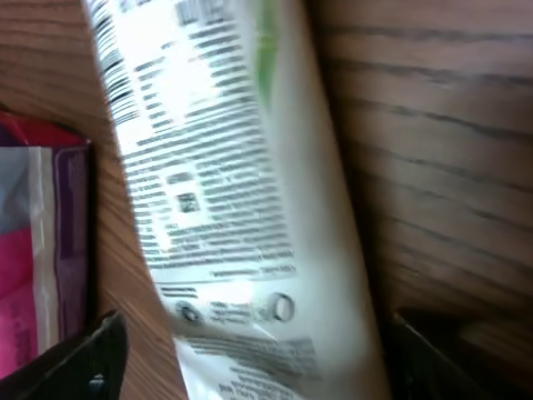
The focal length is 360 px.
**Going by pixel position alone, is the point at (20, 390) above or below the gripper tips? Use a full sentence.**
The point at (20, 390) appears below the gripper tips in the frame.

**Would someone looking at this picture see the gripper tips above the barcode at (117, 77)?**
No.

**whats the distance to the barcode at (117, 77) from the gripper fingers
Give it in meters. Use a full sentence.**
Measured at the fingertips, my distance to the barcode at (117, 77) is 0.073 m.

